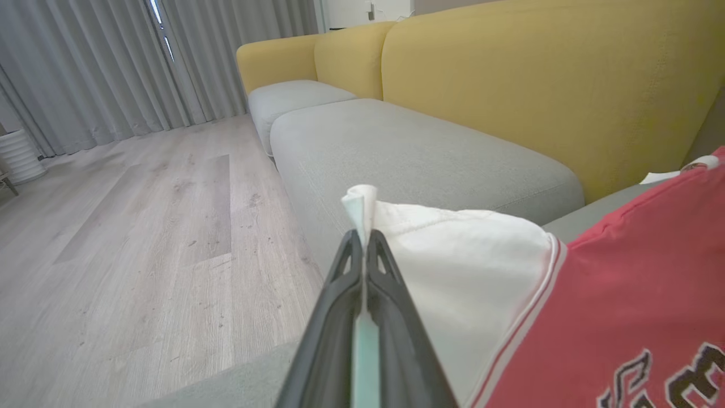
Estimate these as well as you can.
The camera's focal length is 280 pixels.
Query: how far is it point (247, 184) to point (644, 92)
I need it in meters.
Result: 1.529 meters
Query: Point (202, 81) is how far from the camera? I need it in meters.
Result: 2.800 meters
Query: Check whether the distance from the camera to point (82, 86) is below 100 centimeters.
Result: no
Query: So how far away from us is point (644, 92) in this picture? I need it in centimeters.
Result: 48.9 centimeters
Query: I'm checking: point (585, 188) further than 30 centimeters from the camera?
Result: yes
